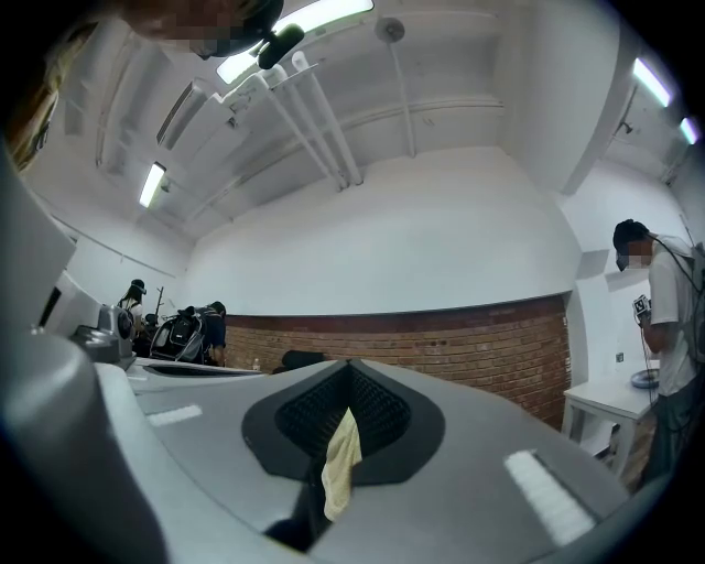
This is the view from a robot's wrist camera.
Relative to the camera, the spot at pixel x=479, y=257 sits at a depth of 101.5 centimeters.
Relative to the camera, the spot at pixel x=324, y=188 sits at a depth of 182.9 centimeters.
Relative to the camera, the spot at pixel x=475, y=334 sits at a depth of 98.9 centimeters.
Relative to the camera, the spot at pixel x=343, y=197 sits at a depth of 166.3 centimeters.
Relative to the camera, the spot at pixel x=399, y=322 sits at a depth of 121.3 centimeters.
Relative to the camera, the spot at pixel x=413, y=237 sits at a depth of 124.5 centimeters.
